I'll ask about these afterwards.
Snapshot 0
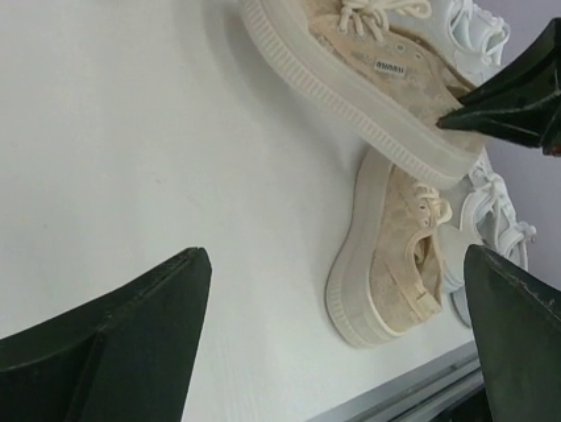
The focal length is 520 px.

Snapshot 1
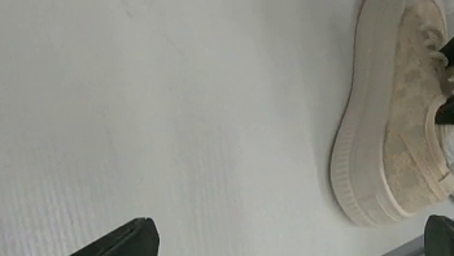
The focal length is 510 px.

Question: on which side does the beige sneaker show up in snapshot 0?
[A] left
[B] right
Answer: [B] right

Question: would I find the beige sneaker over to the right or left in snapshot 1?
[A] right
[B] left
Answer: [A] right

